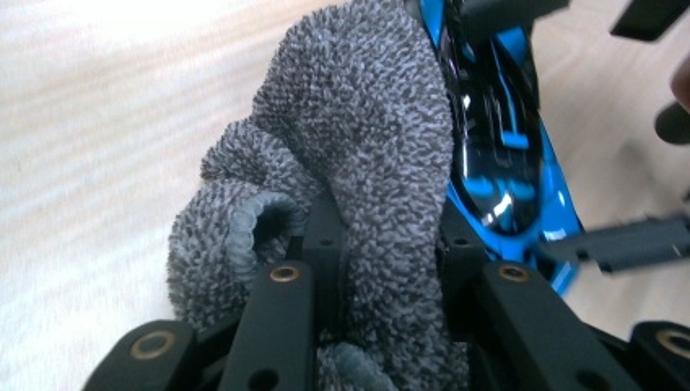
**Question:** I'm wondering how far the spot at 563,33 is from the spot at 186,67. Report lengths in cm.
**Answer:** 22.7 cm

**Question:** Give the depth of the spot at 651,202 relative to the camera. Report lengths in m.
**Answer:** 0.194 m

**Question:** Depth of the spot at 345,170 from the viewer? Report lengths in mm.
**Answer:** 77 mm

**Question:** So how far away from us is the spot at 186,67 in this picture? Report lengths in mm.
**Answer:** 132 mm

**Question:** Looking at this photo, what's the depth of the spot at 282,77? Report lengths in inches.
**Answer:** 3.4 in

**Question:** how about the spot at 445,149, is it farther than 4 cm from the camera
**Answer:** Yes

